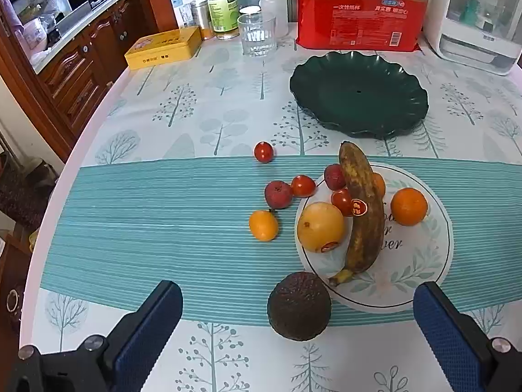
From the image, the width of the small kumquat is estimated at 1.3 inches.
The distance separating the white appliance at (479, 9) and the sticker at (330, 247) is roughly 25.4 inches.
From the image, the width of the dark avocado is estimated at 2.3 inches.
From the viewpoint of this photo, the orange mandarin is 12.3 inches away.
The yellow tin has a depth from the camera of 20.9 inches.
